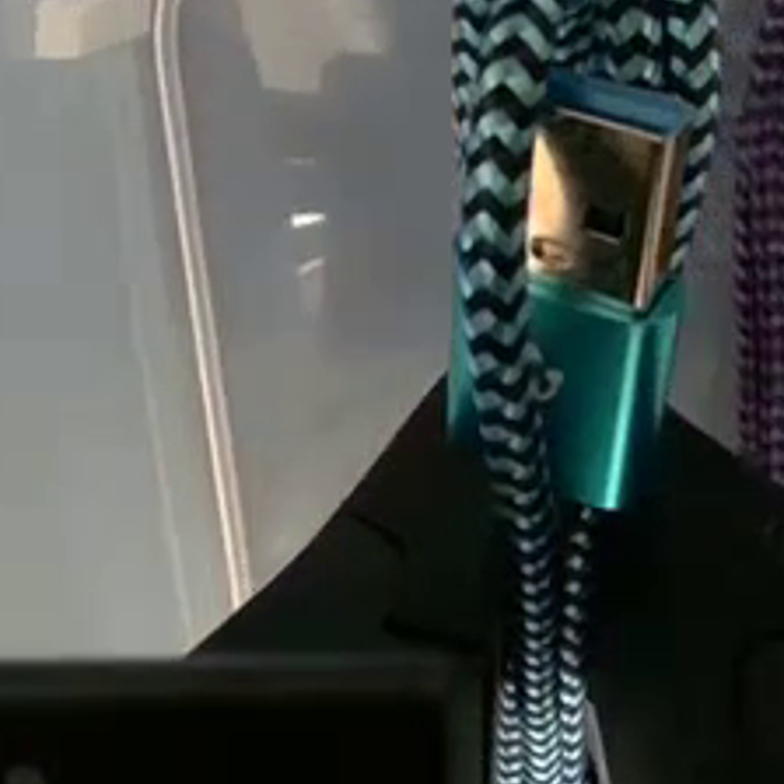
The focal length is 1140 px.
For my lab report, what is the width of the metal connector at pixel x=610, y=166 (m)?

about 0.010 metres

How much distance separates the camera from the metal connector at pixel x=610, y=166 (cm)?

about 7.8 centimetres

